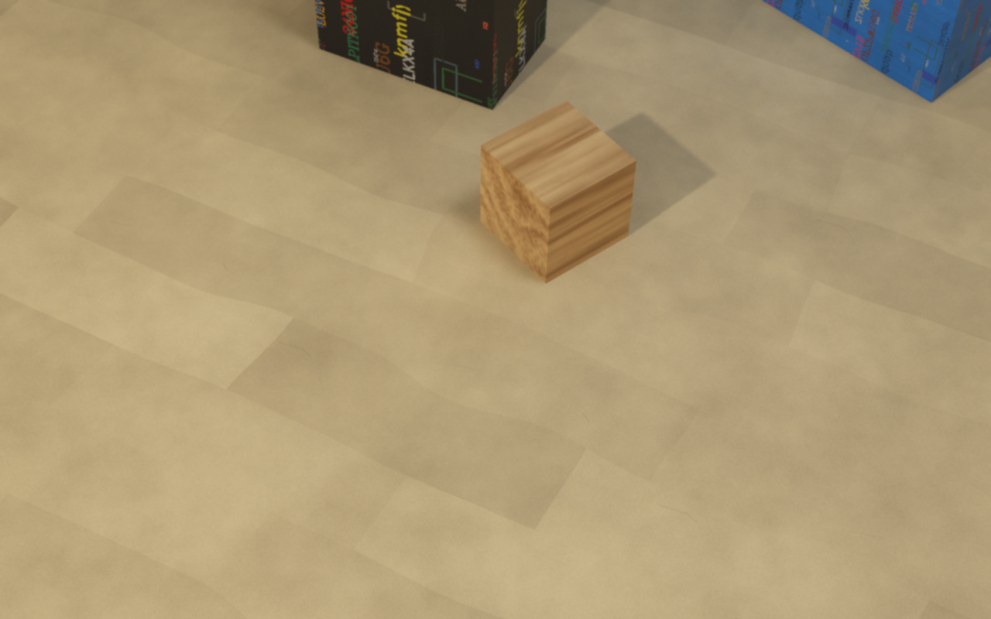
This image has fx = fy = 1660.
Tell me the distance from the viewpoint to the surface at (x=391, y=40).

approx. 84.6 centimeters

The block at (x=556, y=190) and the surface at (x=814, y=51): which of them is farther from the lens?

the surface at (x=814, y=51)

How much distance separates the camera from the surface at (x=672, y=499)?

approx. 69.5 centimeters

Which one's nearer, the surface at (x=221, y=481) or the surface at (x=667, y=164)?

the surface at (x=221, y=481)

I need to know: is the surface at (x=490, y=200) over 100 centimeters from the camera?

no

Please compute the straight-line distance between the block at (x=556, y=190) and the surface at (x=485, y=94).

approx. 11.9 centimeters

Tell me the distance from the camera to the surface at (x=485, y=94).

approx. 84.2 centimeters

How far from the surface at (x=221, y=481) is the surface at (x=667, y=164)?

approx. 27.8 centimeters

